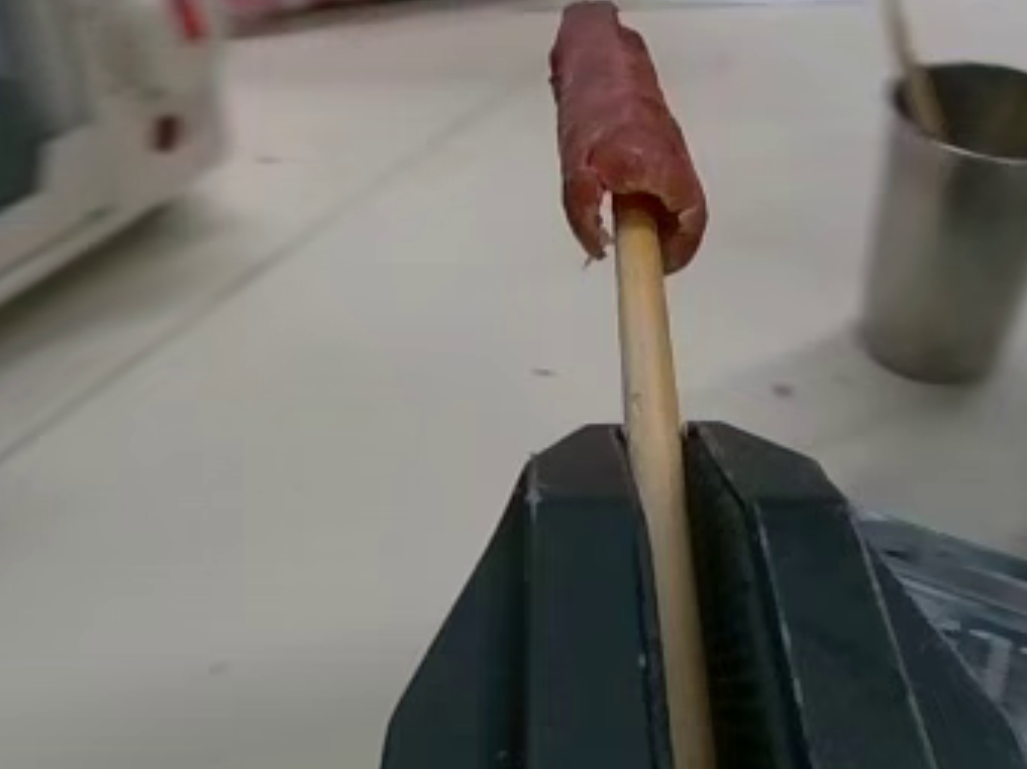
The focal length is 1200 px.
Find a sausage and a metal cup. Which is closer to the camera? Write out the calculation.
Sausage: pixel (622, 146), depth ≈ 12.5 cm
Metal cup: pixel (967, 213), depth ≈ 33.5 cm
Depths: 12.5 < 33.5
Answer: sausage
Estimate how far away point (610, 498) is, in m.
0.078
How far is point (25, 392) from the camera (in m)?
0.348
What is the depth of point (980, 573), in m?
0.304
